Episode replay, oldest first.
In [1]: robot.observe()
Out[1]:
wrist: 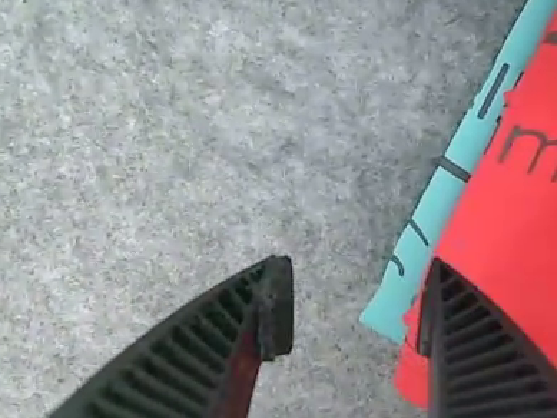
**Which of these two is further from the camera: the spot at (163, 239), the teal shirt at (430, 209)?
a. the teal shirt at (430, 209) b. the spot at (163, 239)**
b. the spot at (163, 239)

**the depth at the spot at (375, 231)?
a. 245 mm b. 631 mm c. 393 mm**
a. 245 mm

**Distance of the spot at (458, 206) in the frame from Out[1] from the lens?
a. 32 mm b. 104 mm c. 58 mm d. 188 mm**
d. 188 mm

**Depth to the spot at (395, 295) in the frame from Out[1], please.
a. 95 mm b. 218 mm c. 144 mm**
b. 218 mm

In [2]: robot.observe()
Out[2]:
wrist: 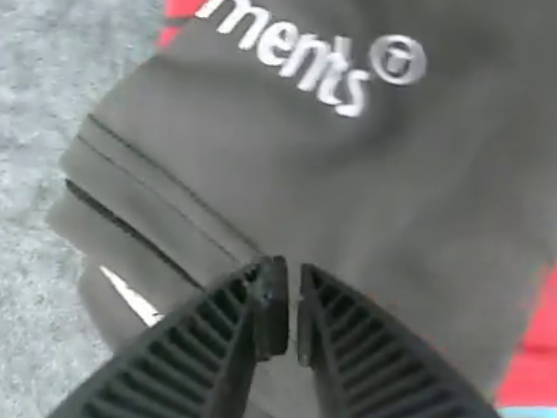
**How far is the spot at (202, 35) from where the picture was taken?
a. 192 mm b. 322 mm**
a. 192 mm

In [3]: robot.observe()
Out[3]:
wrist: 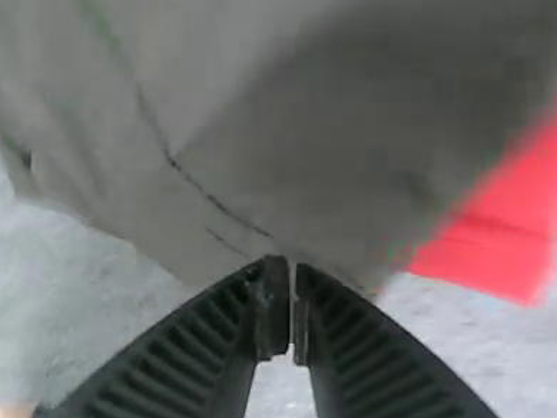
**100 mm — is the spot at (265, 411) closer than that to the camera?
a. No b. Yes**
a. No

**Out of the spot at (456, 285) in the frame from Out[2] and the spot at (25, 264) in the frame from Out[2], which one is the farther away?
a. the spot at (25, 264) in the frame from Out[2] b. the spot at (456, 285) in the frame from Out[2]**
a. the spot at (25, 264) in the frame from Out[2]

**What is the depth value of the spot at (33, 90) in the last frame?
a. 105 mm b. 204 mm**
b. 204 mm

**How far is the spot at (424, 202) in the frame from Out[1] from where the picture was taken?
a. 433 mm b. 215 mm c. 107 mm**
b. 215 mm

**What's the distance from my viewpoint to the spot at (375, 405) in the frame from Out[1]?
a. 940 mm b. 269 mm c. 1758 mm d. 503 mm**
b. 269 mm

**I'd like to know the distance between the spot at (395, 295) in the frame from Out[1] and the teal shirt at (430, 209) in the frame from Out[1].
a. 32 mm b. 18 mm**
a. 32 mm

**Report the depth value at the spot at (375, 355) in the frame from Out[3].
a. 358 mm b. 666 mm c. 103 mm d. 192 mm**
c. 103 mm

